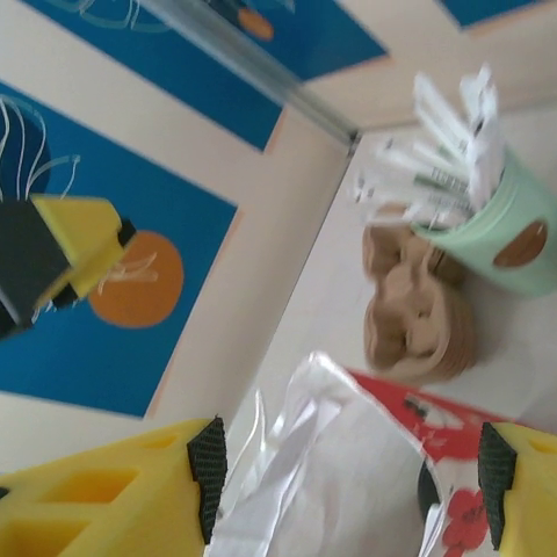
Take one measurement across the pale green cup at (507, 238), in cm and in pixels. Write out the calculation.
Real size: about 9.7 cm
Edge pixels: (474, 271), (551, 195)
Apparent size = sqrt((551 - 474)^2 + (271 - 195)^2) = 108 px
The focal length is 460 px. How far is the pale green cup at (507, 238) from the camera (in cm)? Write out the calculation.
Depth = focal length * real size / apparent size = 460 * 9.7 / 108 = 41.3 cm
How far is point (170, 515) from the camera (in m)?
0.07
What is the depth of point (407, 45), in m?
0.59
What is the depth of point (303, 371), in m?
0.28
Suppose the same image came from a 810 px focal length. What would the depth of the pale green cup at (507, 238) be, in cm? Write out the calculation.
Depth = focal length * real size / apparent size = 810 * 9.7 / 108 = 72.7 cm
